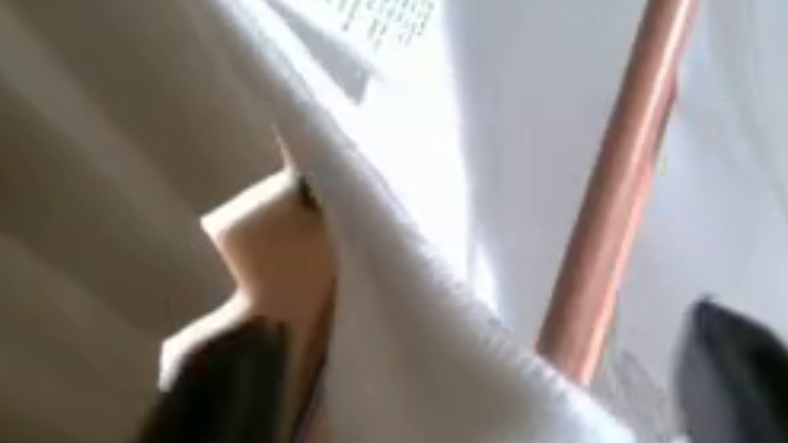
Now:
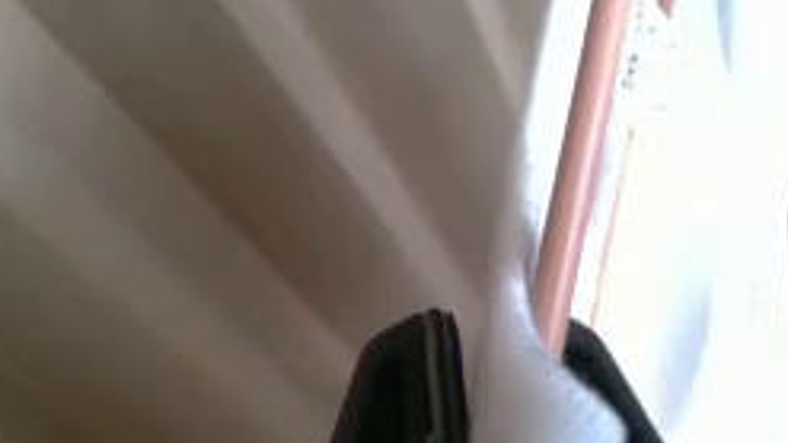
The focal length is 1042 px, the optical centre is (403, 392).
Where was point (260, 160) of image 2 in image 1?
out of view
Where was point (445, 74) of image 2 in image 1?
out of view
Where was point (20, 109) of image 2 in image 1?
out of view
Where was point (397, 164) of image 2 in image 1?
out of view
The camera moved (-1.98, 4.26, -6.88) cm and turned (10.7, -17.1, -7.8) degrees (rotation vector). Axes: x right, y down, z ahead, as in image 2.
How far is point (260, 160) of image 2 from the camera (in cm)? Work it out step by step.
Same point in image 1: out of view, so can't triangulate
Estimated depth ≈ 84.7 cm
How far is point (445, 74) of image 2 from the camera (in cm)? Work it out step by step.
Same point in image 1: out of view, so can't triangulate
Estimated depth ≈ 98.6 cm
